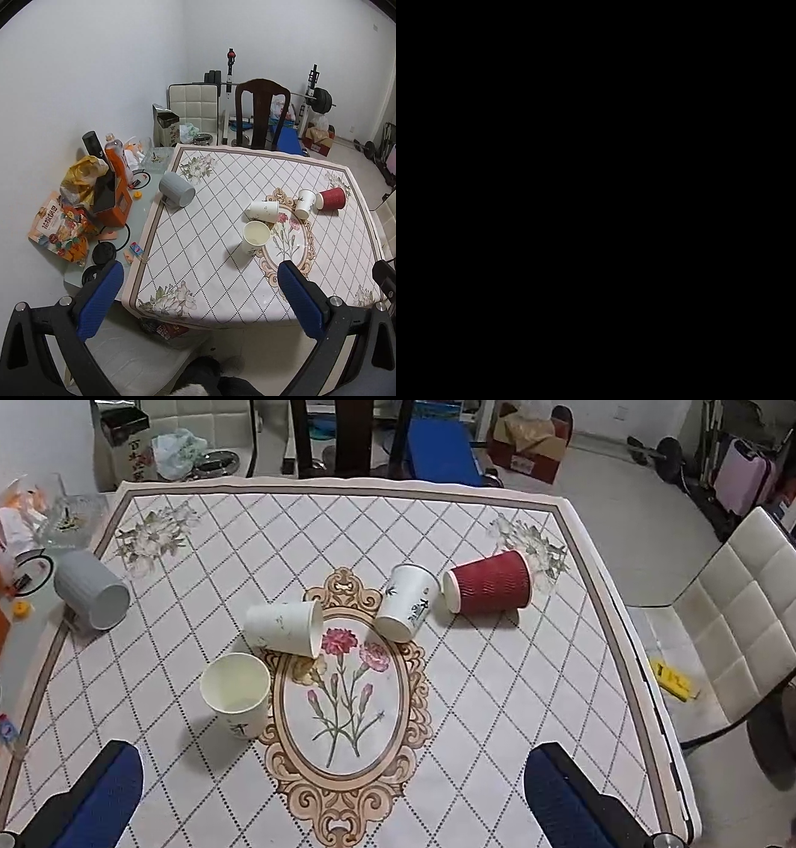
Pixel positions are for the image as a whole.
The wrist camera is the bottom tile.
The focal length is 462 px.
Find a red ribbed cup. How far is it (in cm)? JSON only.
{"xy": [487, 583], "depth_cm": 59.9}
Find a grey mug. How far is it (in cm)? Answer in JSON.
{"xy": [91, 593], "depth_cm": 56.1}
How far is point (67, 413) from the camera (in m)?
0.982
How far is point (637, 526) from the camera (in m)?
2.016
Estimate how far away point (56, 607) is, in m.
0.639
